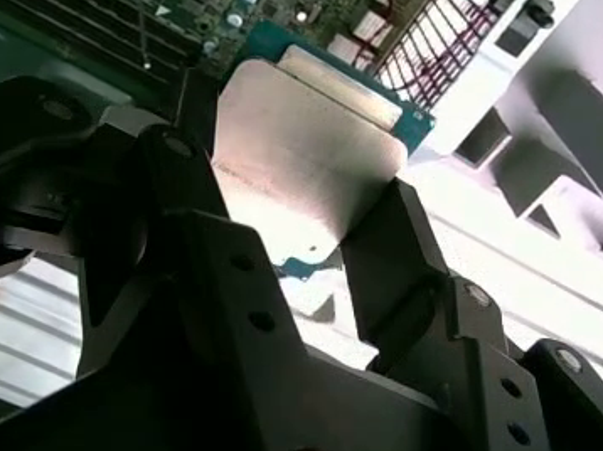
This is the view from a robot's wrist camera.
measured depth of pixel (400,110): 0.147 meters
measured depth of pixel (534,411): 0.096 meters
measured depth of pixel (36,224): 0.104 meters
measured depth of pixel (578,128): 0.371 meters
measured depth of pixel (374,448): 0.082 meters
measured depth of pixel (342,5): 0.355 meters
